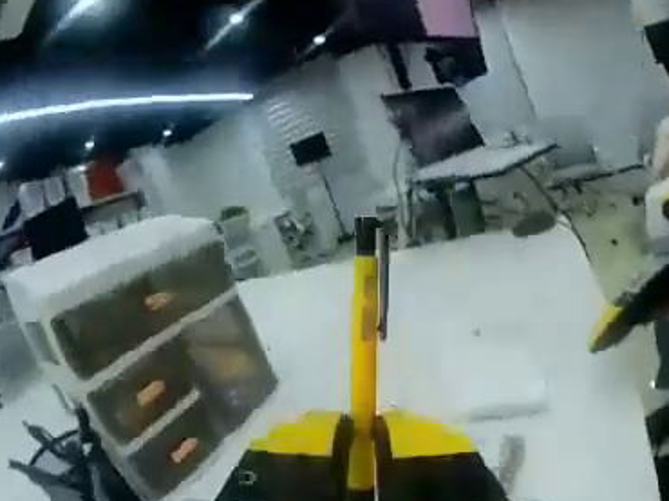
<question>Is the camera closer to the spot at (x=646, y=451) than to the spot at (x=498, y=248)? Reply YES or NO.</question>
<answer>YES</answer>
<question>distance camera the spot at (x=100, y=113)
Roughly is fine. Reply in plain English.</question>
<answer>About 3.9 m from the camera.</answer>
<question>Which object has the greater depth, the spot at (x=131, y=13) or the spot at (x=199, y=94)? Reply in plain English.</question>
<answer>My answer is the spot at (x=199, y=94).</answer>
<question>How far from the camera would you say the spot at (x=478, y=384) is? Roughly is fine. Reply in plain English.</question>
<answer>0.3 m.</answer>
<question>Please give distance of the spot at (x=131, y=13) from the spot at (x=646, y=451). Roughly is fine. Reply in plain English.</question>
<answer>Close to 3.5 m.</answer>
